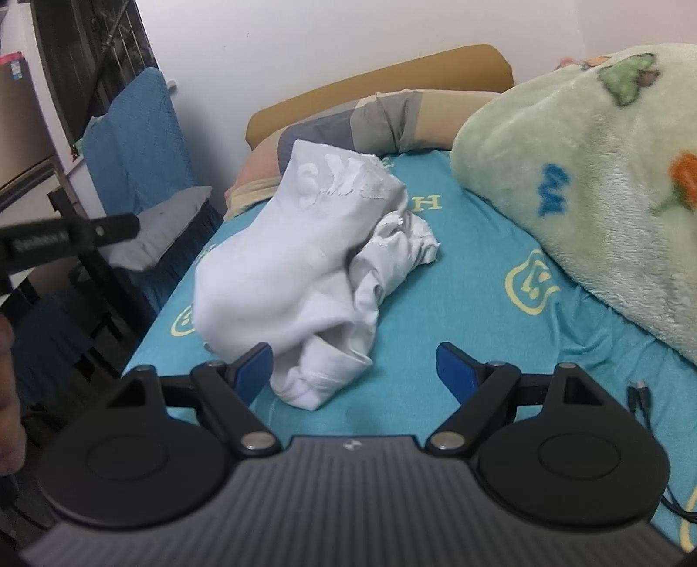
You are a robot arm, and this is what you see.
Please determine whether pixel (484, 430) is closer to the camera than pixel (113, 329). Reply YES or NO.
YES

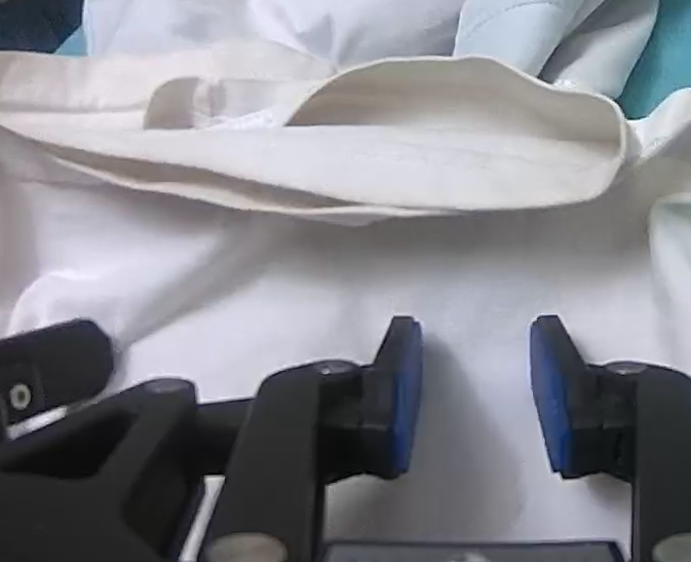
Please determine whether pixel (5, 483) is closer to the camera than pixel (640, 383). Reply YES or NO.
YES

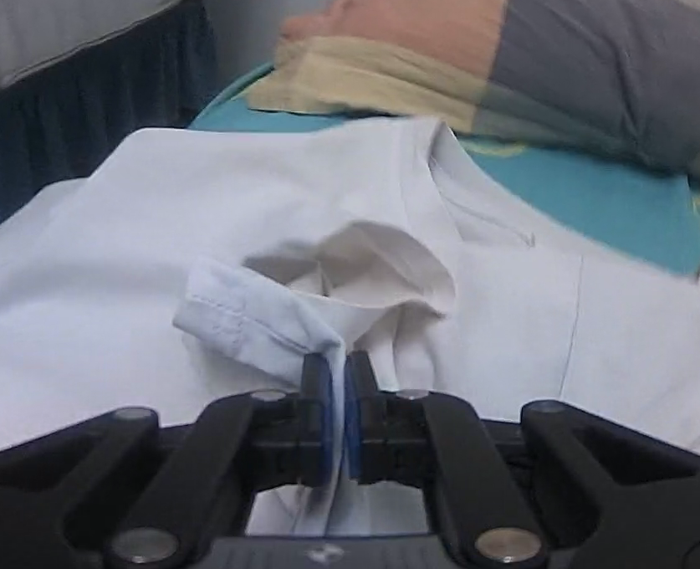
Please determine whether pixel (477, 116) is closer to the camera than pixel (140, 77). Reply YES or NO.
YES

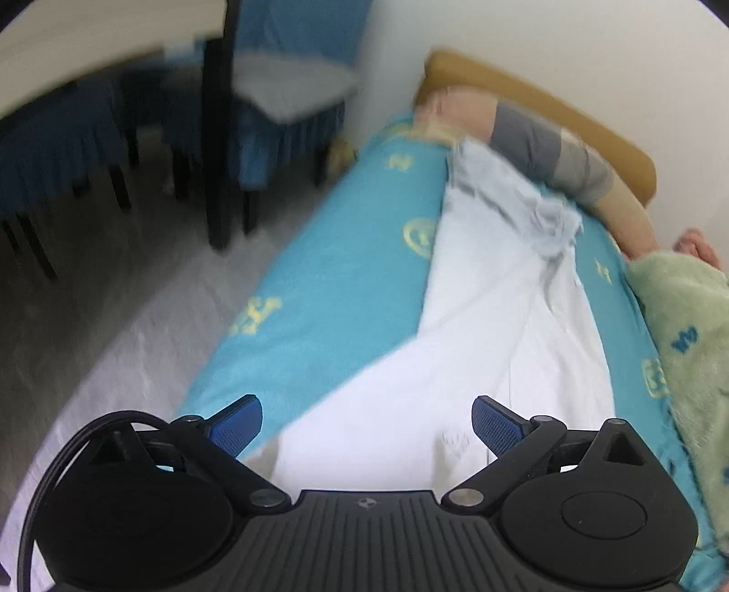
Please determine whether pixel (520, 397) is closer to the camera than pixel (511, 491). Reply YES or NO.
NO

